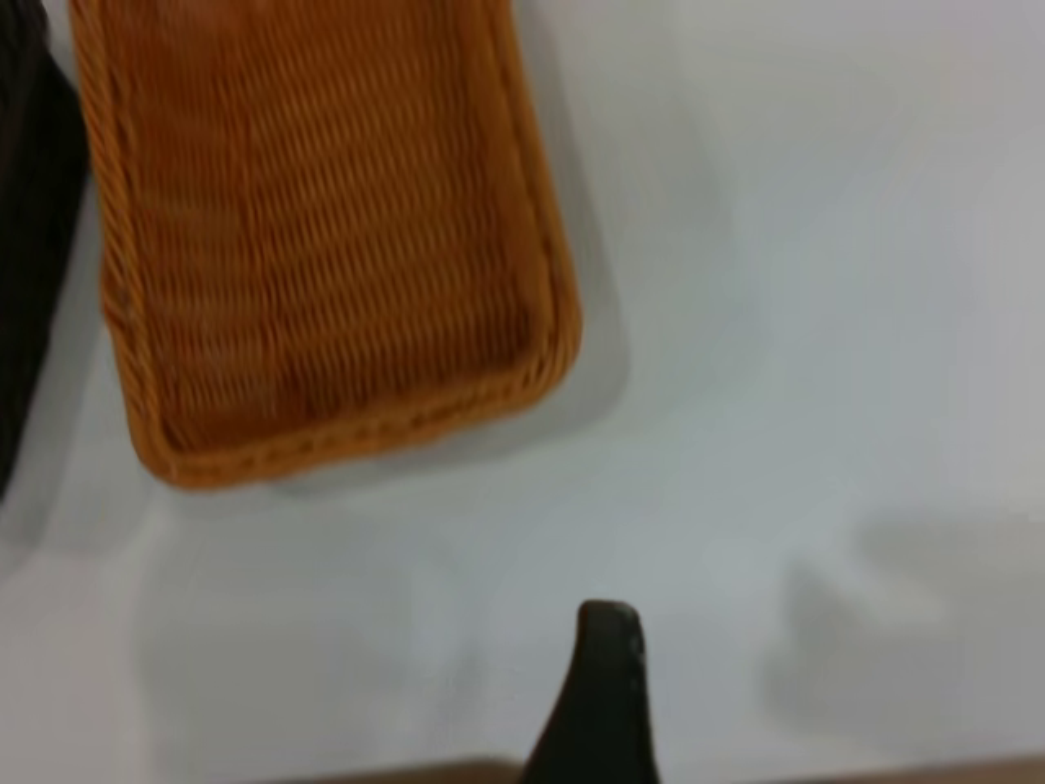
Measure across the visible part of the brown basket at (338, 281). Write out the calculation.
Actual size ≈ 20.9 cm
Opposite edges: (106, 247), (554, 200)
Size in the image = √((554 − 106)² + (247 − 200)²) = 450 px
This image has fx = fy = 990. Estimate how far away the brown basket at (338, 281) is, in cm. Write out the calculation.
Depth = focal length × actual size ÷ size in the image = 990 × 20.9 ÷ 450 = 46.0 cm
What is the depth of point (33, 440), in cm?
54.0
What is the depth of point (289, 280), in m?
0.509
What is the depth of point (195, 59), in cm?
53.5
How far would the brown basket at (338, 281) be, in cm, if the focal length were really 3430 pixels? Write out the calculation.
Depth = focal length × actual size ÷ size in the image = 3430 × 20.9 ÷ 450 = 159.3 cm
